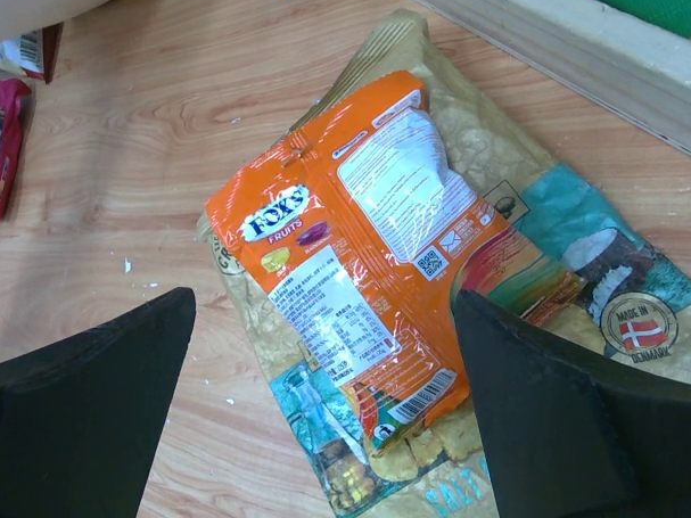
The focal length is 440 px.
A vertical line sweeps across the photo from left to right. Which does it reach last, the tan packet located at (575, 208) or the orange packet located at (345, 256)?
The tan packet.
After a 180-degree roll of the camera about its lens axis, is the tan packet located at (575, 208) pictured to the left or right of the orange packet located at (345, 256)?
Left.
